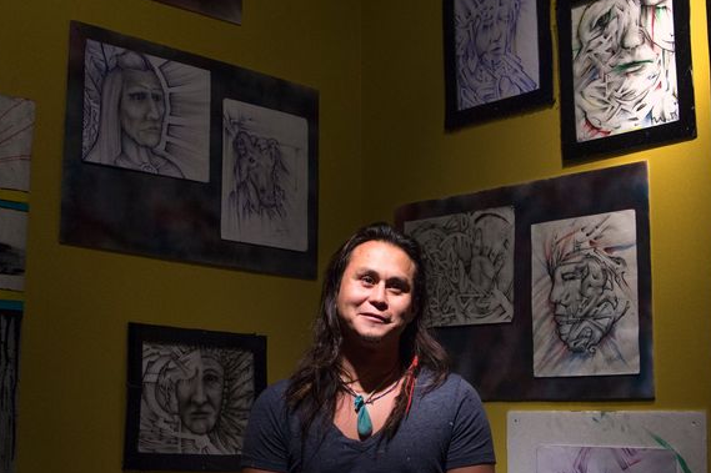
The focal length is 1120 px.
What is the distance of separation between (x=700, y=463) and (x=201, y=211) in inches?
60.0

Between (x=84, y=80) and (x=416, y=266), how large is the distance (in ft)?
3.48

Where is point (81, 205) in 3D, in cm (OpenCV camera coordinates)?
(-73, -8, 296)

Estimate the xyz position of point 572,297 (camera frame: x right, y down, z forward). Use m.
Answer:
(0.59, 0.17, 3.08)

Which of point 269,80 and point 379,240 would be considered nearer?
point 379,240

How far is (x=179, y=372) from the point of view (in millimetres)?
3112

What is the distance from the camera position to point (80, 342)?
9.56 ft

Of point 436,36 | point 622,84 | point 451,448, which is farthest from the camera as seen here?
point 436,36

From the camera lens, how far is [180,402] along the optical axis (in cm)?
310

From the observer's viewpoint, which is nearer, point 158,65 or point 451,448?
point 451,448

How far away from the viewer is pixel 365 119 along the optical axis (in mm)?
3826

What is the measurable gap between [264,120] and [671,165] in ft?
4.08

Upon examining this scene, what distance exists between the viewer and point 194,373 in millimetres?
3150

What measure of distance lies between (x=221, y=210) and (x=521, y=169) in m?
0.89

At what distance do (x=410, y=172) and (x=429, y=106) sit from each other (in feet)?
0.72

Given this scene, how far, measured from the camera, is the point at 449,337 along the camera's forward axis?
11.2 ft

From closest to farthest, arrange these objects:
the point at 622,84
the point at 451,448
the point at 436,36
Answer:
the point at 451,448
the point at 622,84
the point at 436,36

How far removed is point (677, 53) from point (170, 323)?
5.08 feet

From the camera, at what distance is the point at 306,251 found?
3553 mm

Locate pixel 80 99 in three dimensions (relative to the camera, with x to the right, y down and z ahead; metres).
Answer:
(-0.75, -0.37, 3.01)

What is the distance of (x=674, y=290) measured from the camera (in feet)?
9.44

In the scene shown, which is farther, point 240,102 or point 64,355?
point 240,102

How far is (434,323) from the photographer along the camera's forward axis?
3439 millimetres
